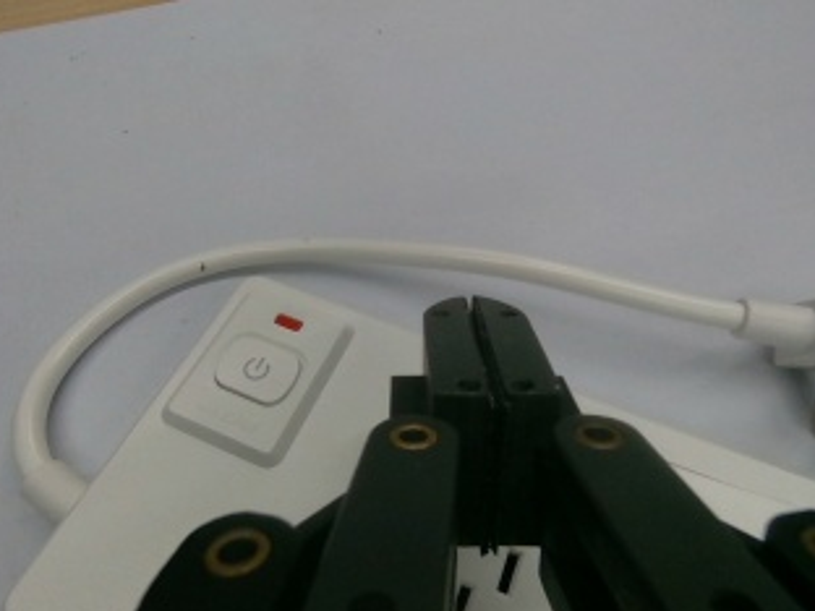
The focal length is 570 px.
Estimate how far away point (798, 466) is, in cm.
14.5
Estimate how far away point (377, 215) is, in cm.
19.2
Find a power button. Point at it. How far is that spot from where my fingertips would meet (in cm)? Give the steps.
Where the fingertips would meet: pixel (458, 351), depth ≈ 11.4 cm
Power button: pixel (257, 372), depth ≈ 12.6 cm
Ahead = object depth − fingertip depth = 12.6 − 11.4 = 1.2 cm
Right of the fingertips ≈ -4.4 cm
Down from the fingertips ≈ 0.6 cm
Distance = √(ahead² + right² + down²) = √(1.2² + (-4.4)² + 0.6²) = 4.6 cm
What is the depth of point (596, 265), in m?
0.181
